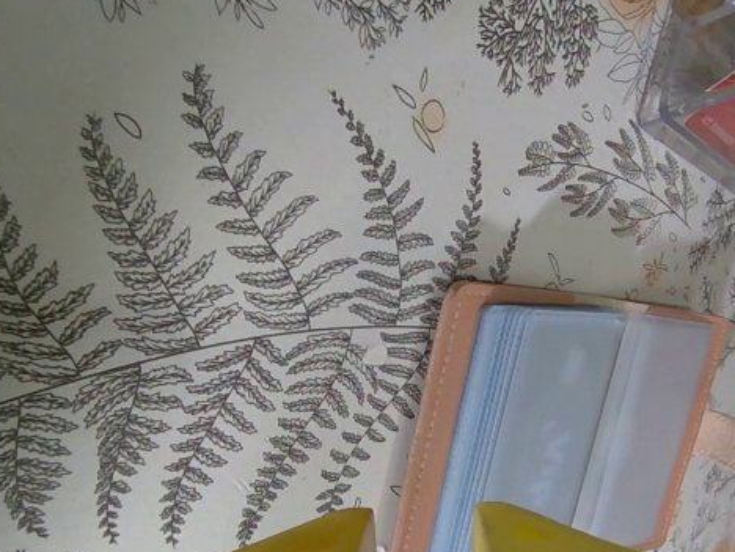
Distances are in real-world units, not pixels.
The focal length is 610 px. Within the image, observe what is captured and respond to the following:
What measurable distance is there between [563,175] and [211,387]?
117 mm

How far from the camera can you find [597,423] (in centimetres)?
19.7

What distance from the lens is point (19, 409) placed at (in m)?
0.104

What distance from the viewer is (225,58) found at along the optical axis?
0.113 metres

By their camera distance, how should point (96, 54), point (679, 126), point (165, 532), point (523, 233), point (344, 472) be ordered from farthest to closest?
point (679, 126), point (523, 233), point (344, 472), point (165, 532), point (96, 54)

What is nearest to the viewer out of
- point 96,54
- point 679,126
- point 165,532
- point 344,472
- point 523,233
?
point 96,54

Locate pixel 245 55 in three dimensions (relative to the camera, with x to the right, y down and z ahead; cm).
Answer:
(-2.2, -4.0, 11.5)

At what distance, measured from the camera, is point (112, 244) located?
10.8 cm

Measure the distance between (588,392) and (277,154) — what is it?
12.5 cm

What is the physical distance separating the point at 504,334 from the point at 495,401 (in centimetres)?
1.9

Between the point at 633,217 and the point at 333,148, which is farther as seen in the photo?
the point at 633,217

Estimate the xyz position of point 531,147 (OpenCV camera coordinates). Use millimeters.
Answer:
(45, -35, 168)

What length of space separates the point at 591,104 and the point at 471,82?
0.168ft

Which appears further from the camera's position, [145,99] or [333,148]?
[333,148]

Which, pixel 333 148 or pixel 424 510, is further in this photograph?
pixel 424 510

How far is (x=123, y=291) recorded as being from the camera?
0.111 m

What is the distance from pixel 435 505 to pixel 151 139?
4.59 inches

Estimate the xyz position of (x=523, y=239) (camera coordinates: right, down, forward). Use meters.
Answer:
(0.045, -0.010, 0.174)

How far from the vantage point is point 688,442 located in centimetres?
24.5

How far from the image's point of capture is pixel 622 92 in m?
0.188

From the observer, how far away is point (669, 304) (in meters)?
0.239

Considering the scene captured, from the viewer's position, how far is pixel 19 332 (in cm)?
10.2

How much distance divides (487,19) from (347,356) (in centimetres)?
8.7
